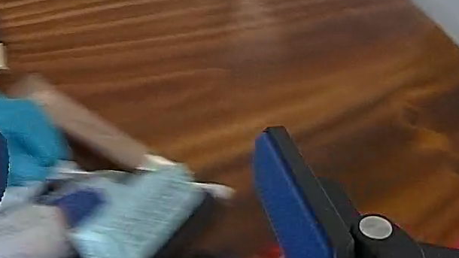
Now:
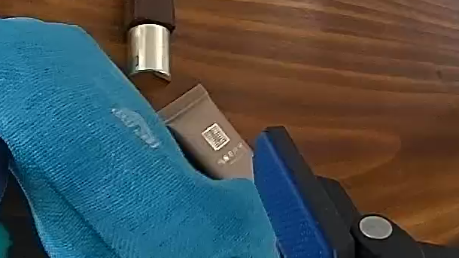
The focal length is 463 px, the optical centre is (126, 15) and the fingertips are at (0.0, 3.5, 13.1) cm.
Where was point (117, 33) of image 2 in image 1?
out of view
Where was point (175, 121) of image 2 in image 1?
[16, 95]
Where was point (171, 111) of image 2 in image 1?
[17, 90]
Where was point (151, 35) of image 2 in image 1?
out of view
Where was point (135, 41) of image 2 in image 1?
out of view
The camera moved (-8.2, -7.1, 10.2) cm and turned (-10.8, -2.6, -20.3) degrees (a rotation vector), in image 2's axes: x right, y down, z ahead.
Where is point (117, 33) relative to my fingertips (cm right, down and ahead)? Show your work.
In image 1: out of view, so can't triangulate
Estimated depth ≈ 21.3 cm
Right of the camera = (x − centre x) × depth / focal length = (117 − 126) × 21.3 / 463 = -0.4 cm
Down from the camera = (y − centre y) × depth / focal length = (33 − 15) × 21.3 / 463 = 0.8 cm
From the fingertips = (right, down, depth) − fingertips = (-0.4, 0.8, 21.3) − (0.0, 3.5, 13.1) = (-0.4, -2.7, 8.2) cm
Between the fingers? no
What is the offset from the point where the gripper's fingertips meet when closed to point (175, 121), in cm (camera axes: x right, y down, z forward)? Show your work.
In image 1: (16, 95)
Lens distortion: small
With the camera's turn undone = (16, 95) rotated by (10.8, 2.6, 20.3) degrees = (33, -30)
Parallax in y = -30 − 121 = -151 px
Pixels from centre = -30 − 15 = -45 px
Depth = (focal length × move down − pixels from centre × move ahead) / parallax = (463 × (-7.1) − (-45) × 10.2) / (-151) = (-3287.3 − (-459)) / (-151) = -2828.3 / (-151) = 18.7 cm
Right of the camera = (x − centre x) × depth / focal length = (175 − 126) × 18.7 / 463 = 2.0 cm
Down from the camera = (y − centre y) × depth / focal length = (121 − 15) × 18.7 / 463 = 4.3 cm
From the fingertips = (right, down, depth) − fingertips = (2.0, 4.3, 18.7) − (0.0, 3.5, 13.1) = (2.0, 0.8, 5.6) cm
Between the fingers? no
